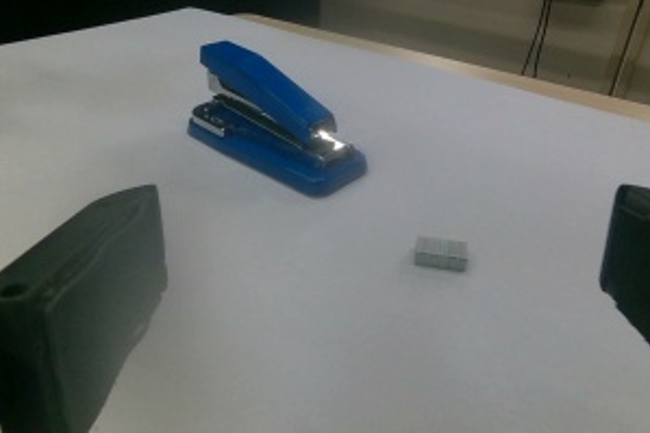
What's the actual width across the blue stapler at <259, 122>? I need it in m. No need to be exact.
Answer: About 0.06 m, judging by the image.
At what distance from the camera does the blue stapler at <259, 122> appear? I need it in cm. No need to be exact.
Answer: I'd estimate 30 cm.
